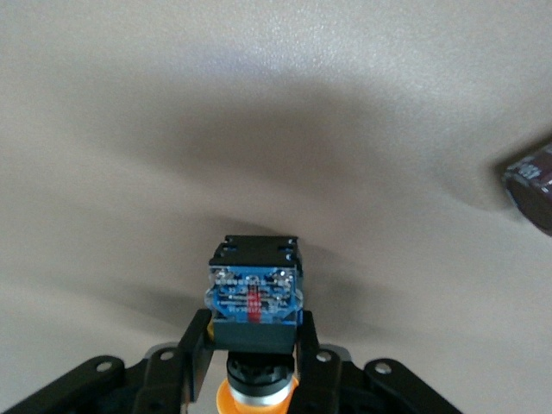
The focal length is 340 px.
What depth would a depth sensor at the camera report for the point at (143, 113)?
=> approx. 13.1 cm
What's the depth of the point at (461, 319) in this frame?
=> approx. 15.1 cm
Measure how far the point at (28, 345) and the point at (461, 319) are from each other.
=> approx. 21.9 cm
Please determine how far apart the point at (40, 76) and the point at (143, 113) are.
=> approx. 4.3 cm
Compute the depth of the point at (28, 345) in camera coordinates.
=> approx. 17.6 cm
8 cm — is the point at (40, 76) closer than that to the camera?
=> no
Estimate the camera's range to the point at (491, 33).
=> approx. 11.3 cm
